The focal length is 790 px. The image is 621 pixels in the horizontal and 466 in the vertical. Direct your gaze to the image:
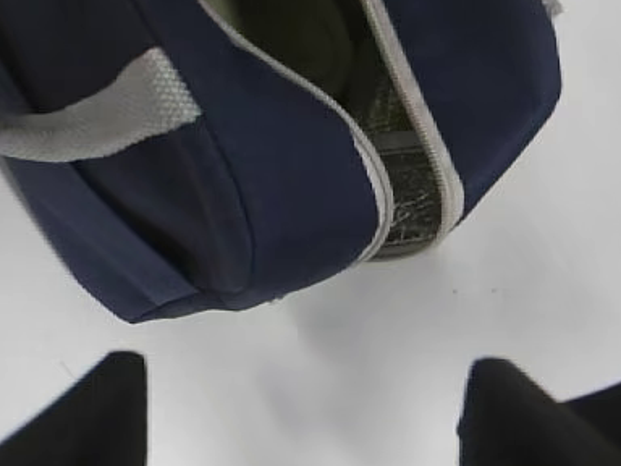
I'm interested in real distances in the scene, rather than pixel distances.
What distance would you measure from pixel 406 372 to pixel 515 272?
0.095m

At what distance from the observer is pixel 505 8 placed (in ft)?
0.869

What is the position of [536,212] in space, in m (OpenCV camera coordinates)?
(0.141, -0.013, 0.499)

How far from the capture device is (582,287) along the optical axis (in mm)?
507

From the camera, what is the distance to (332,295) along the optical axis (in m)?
0.448

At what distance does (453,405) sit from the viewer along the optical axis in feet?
1.536

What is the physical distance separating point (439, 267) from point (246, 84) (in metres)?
0.299

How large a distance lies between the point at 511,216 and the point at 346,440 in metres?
0.170

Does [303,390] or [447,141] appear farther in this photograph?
[303,390]

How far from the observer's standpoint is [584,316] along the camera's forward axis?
50.6 centimetres

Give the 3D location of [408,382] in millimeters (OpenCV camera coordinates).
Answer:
(56, 86, 460)

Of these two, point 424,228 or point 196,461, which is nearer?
point 424,228

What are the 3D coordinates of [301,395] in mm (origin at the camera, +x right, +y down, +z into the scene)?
(-5, 89, 436)

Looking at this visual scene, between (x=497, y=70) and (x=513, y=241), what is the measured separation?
0.243m

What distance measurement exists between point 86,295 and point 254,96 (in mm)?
238

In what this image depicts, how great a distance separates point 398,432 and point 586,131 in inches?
9.00

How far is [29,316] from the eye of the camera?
0.391 meters

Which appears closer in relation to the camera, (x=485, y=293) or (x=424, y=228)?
(x=424, y=228)

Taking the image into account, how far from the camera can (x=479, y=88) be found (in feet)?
0.872

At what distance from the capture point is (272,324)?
1.424 feet

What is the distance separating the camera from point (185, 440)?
0.412 metres
